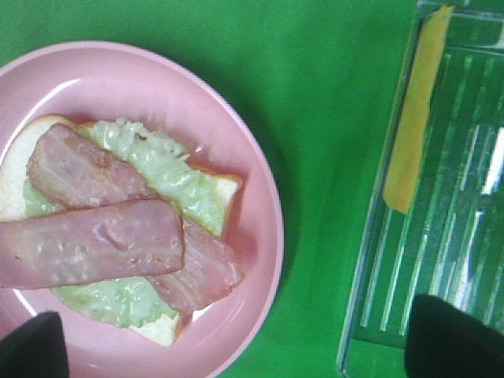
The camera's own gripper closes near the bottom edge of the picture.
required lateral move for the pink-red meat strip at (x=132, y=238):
left
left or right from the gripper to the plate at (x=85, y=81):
left
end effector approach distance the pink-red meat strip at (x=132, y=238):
15.0 centimeters
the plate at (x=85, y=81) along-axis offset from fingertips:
19.9 centimeters
